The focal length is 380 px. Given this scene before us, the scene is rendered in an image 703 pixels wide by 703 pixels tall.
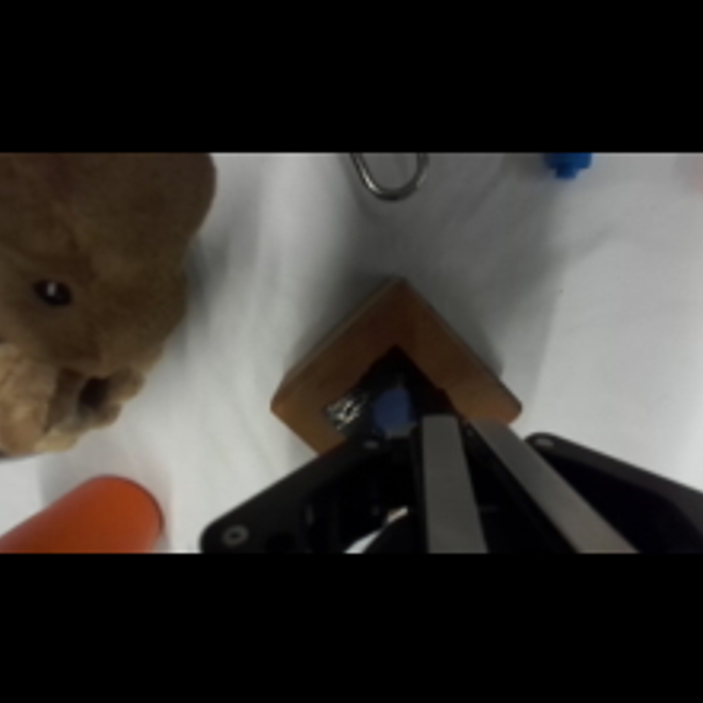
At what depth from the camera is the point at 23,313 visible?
93 millimetres

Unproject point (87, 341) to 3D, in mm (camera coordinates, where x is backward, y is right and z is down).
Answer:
(-98, -67, -2)

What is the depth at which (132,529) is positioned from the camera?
212 millimetres

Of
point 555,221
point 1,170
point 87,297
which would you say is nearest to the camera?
point 1,170

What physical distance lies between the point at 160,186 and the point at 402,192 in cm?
10.7

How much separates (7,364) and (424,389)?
0.146 metres

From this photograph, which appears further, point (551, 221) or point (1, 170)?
point (551, 221)

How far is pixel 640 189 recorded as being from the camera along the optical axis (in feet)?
0.635

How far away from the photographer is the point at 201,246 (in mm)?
203

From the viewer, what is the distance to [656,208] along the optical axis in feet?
0.642

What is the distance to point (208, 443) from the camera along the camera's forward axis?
23.0 cm

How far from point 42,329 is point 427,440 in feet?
0.334

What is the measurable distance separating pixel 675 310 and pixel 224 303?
0.245 metres

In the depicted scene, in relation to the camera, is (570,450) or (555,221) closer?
(570,450)

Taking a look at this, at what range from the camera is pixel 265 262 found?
0.671ft

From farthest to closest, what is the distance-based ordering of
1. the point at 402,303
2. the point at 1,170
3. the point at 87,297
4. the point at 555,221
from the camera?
the point at 555,221 → the point at 402,303 → the point at 87,297 → the point at 1,170

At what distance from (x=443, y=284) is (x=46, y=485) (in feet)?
0.881

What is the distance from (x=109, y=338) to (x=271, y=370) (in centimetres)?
12.1

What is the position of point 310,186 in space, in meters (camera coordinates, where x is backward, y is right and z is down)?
(-0.195, -0.021, -0.083)

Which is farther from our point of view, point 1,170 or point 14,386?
point 14,386

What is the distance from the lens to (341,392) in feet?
0.598

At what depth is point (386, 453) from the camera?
0.359 feet

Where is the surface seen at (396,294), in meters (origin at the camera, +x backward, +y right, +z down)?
(-0.172, 0.020, -0.026)
